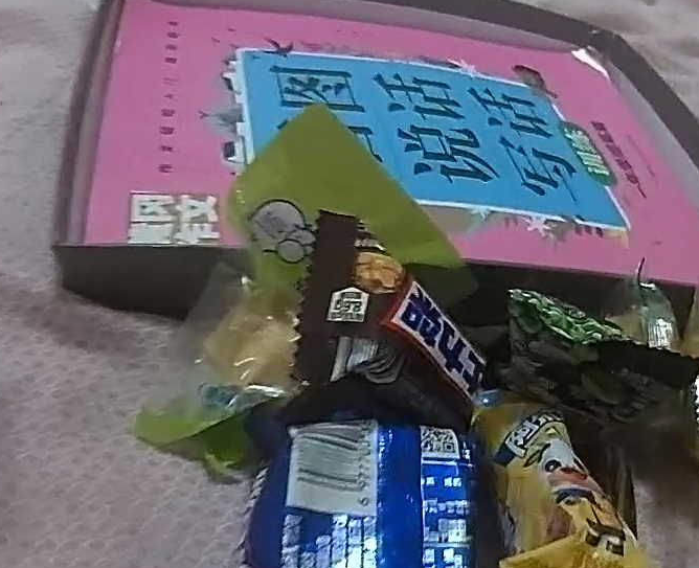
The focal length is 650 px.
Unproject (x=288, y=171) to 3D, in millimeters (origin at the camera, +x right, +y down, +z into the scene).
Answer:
(-14, -27, 153)

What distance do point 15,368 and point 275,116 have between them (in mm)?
156

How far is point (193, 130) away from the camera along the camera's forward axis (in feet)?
0.817

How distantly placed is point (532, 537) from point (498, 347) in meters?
0.089

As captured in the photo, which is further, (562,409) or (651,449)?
(651,449)

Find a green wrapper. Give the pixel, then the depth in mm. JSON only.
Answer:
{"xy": [338, 205], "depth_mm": 159}

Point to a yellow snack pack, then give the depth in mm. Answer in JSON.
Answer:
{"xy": [573, 540], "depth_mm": 106}

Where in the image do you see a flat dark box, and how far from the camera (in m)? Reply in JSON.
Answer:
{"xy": [694, 132], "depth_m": 0.319}

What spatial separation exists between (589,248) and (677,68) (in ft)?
0.807

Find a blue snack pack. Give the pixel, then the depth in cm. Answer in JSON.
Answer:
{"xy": [354, 550], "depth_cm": 13.0}

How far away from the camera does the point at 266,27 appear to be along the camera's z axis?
322 mm

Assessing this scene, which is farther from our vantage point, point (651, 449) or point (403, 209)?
point (651, 449)

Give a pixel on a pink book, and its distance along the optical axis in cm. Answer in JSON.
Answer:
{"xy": [173, 132], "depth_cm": 24.6}

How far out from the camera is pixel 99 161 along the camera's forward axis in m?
0.223

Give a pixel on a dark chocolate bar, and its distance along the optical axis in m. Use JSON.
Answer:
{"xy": [385, 331], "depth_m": 0.144}

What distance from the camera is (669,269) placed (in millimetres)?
263

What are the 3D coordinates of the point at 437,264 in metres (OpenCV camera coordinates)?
(0.024, -0.006, 0.179)

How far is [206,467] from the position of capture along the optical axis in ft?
0.508

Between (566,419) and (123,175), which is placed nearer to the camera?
(566,419)

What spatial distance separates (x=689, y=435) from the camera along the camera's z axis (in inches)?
6.69

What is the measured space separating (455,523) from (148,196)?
0.149 metres

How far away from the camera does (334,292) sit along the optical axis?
0.150m

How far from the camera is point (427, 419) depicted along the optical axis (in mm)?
158
